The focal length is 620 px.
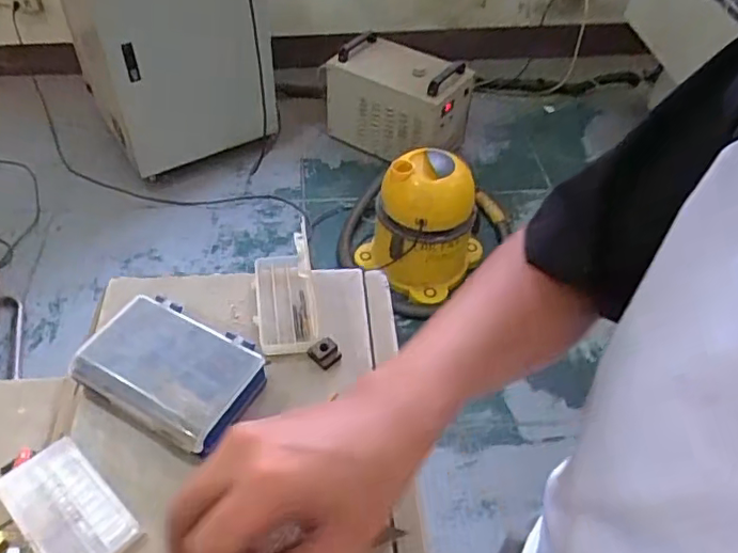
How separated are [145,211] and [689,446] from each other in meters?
2.022

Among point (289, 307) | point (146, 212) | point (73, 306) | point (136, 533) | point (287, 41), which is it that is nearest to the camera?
point (136, 533)

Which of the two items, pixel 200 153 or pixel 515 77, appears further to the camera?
pixel 515 77

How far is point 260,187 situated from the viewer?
224.1 centimetres

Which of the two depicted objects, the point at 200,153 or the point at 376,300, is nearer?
the point at 376,300

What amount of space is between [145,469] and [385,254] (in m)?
1.604

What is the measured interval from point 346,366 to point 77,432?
19.4 cm

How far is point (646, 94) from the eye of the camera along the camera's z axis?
2542 mm

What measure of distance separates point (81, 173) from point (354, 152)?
1033 millimetres

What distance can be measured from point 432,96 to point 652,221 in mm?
1867

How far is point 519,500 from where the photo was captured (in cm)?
146.7

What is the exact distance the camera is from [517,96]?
2.561 m

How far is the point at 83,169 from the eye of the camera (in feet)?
7.355

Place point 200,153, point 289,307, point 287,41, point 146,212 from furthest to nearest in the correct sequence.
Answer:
point 287,41
point 200,153
point 146,212
point 289,307

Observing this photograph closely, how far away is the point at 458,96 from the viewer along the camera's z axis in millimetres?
2213

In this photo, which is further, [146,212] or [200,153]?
[200,153]

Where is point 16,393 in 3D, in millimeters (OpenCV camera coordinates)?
(-349, 116, 584)

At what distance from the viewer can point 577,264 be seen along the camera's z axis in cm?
41.3

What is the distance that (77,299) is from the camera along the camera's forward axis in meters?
1.837

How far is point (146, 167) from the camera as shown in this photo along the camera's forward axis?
221.8 cm

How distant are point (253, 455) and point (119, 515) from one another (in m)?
0.152

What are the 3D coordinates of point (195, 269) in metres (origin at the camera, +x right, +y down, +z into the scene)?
(-0.570, -0.023, 1.986)

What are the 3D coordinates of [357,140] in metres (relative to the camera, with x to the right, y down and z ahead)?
(-0.048, -0.524, 2.371)
